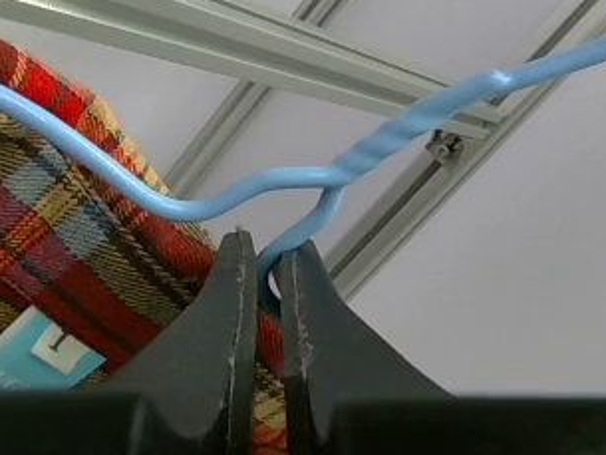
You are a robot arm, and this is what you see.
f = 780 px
Is the point at x=277, y=34 at less than 90 cm from the camera? Answer yes or no.

yes

How far is the point at x=519, y=213 from where the picture was taken?

Approximately 67.7 cm.

Is the point at x=199, y=120 more in the foreground than the point at x=567, y=281? Answer yes or no.

no

Need to know how much deeper the point at x=279, y=157 is than the point at x=489, y=130.

27.0 cm farther.

From the point at x=112, y=104, how far is the point at x=489, y=130?

Just about 40.6 cm.

what is distance between the point at x=277, y=34 and the point at x=279, y=157

The distance is about 53.6 cm.

